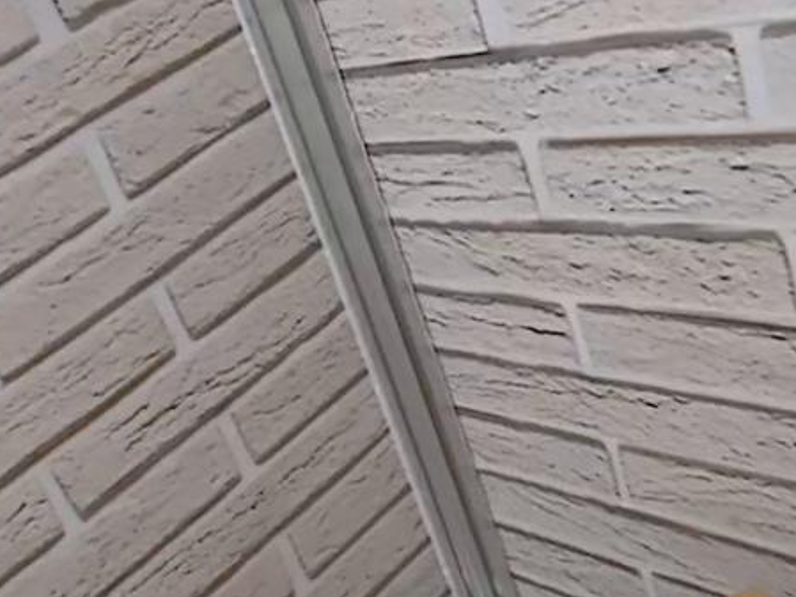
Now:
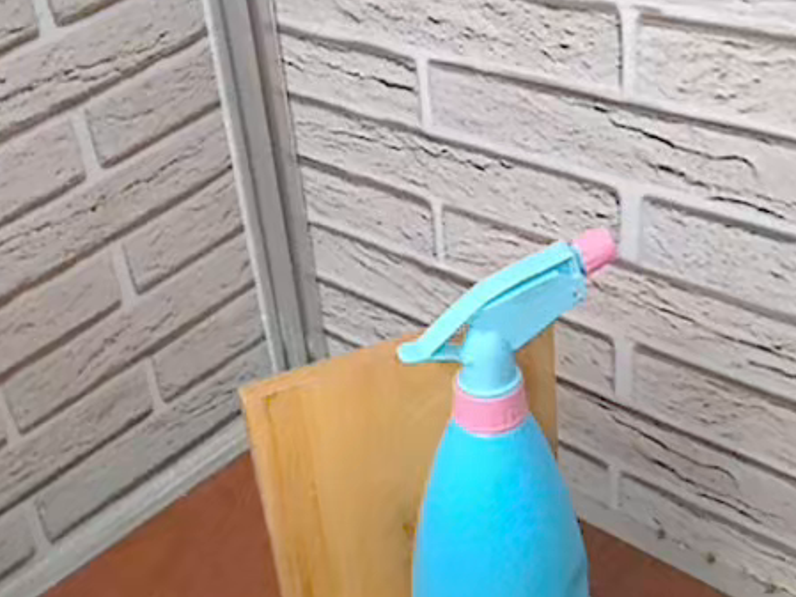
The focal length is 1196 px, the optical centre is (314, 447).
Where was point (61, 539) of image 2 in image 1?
out of view
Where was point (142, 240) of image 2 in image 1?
[307, 524]
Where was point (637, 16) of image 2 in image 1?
out of view
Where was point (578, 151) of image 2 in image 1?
[761, 381]
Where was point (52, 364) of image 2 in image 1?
out of view
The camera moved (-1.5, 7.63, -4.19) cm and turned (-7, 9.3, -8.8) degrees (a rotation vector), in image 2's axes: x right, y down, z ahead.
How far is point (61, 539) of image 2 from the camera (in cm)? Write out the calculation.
Same point in image 1: out of view, so can't triangulate
Depth by eye ≈ 88.3 cm
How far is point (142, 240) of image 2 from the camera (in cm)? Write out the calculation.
Same point in image 1: (307, 524)
Lens distortion: small, but non-square pixels can throw off triangulation
Depth by eye ≈ 84.2 cm
